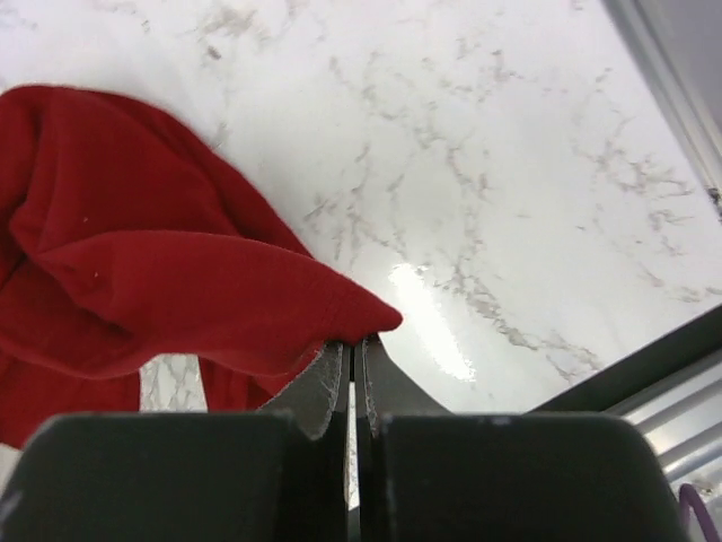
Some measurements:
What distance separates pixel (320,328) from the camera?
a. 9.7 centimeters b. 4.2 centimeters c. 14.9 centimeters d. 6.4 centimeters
c

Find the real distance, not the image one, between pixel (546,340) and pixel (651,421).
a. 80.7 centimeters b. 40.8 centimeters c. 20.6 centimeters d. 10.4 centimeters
d

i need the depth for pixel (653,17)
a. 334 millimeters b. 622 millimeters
a

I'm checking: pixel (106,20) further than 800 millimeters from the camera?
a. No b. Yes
a

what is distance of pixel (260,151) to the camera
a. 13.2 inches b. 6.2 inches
a

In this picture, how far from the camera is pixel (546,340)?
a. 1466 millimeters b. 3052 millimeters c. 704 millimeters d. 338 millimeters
d

